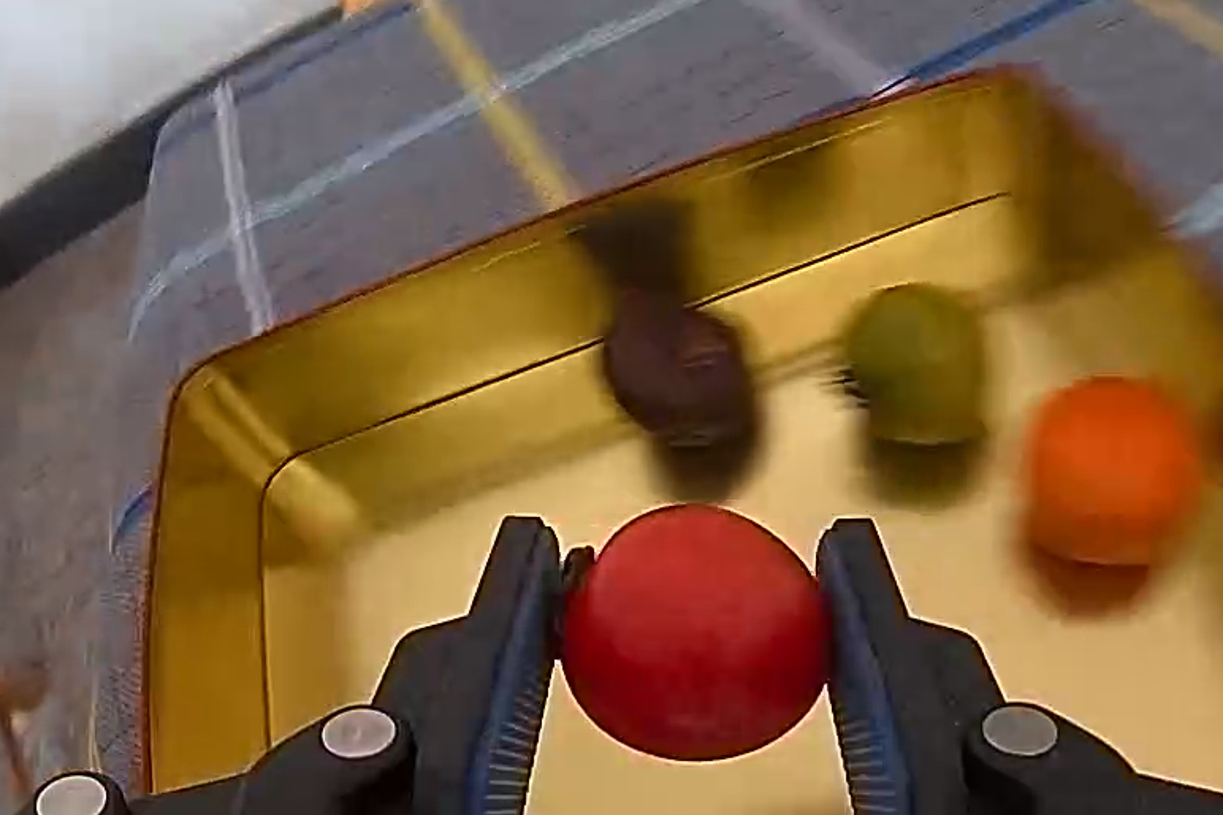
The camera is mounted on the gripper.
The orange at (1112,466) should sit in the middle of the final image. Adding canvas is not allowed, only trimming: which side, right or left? left
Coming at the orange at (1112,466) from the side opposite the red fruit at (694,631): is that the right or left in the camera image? right
